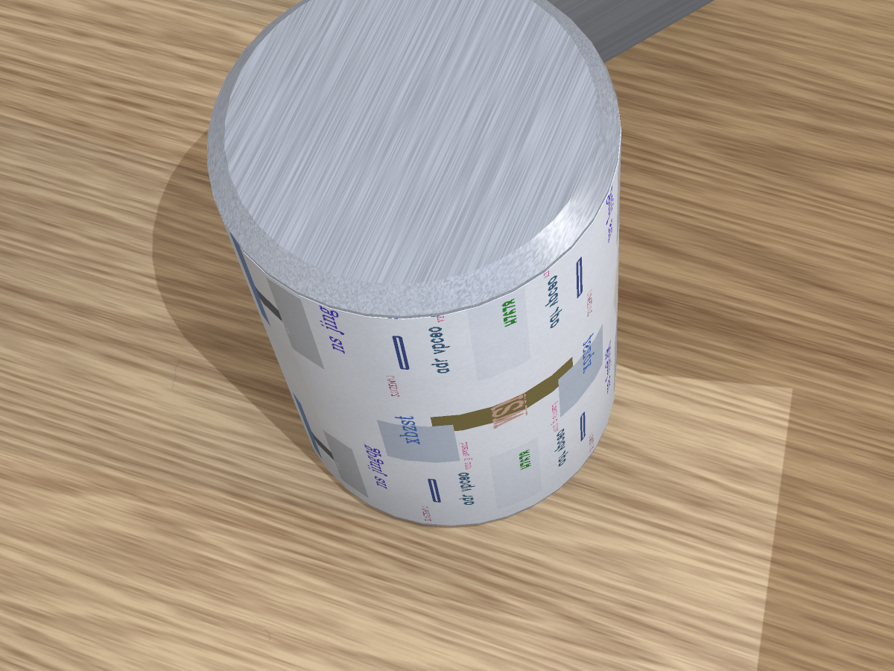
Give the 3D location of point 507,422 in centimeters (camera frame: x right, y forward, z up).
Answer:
(1.2, 32.5, -1.7)

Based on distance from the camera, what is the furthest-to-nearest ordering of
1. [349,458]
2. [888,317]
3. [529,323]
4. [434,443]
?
[888,317] > [349,458] > [434,443] > [529,323]

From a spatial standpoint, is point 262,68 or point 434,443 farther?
point 434,443

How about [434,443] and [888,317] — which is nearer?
[434,443]

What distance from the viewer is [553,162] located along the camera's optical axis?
0.936 ft

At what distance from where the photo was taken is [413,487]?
0.351 metres

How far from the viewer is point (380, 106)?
0.294 meters

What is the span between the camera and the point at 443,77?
0.969 ft

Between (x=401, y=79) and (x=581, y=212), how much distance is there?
4.2cm

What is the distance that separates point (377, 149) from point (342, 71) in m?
0.018

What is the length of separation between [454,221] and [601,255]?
3.4 cm

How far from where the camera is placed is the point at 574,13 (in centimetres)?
40.1

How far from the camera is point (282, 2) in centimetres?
44.5

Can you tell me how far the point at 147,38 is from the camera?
443mm

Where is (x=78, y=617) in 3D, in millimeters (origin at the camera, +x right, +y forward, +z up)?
(-82, 372, -63)

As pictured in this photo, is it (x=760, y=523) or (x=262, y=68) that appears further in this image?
(x=760, y=523)

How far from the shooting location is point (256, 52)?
301 mm

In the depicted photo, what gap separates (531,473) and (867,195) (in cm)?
11.7

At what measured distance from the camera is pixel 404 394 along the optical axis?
12.11 inches

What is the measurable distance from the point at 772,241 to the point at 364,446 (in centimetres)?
12.2

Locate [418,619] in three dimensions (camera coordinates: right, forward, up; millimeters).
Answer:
(-6, 365, -62)

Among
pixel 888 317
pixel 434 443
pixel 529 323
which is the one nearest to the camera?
pixel 529 323

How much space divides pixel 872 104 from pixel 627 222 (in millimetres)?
70
